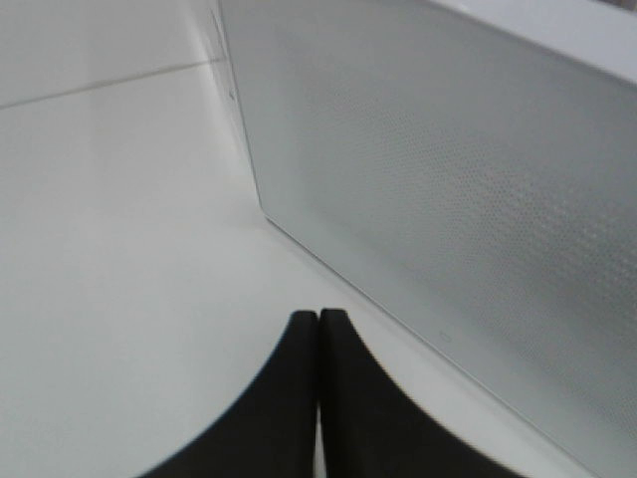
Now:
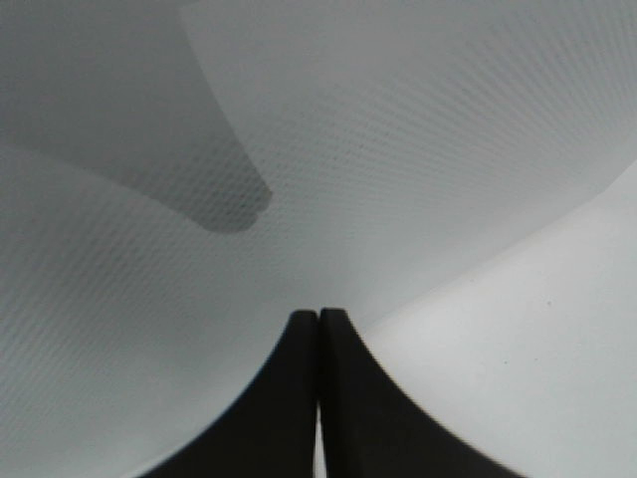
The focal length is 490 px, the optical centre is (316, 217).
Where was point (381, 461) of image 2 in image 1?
on the gripper
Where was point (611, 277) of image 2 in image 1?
out of view
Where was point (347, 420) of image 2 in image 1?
on the gripper
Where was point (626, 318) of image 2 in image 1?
out of view
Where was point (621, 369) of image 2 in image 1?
out of view
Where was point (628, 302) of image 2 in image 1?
out of view
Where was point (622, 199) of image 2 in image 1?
out of view
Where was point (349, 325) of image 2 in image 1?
on the gripper
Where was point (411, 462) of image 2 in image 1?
on the gripper
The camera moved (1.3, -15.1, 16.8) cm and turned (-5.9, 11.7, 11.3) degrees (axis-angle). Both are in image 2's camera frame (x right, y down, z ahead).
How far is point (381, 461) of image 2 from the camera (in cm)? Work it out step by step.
In image 1: it moves with the camera, so can't triangulate
Depth ≈ 6.1 cm
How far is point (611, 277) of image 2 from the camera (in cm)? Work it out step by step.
In image 1: out of view, so can't triangulate
Depth ≈ 29.1 cm
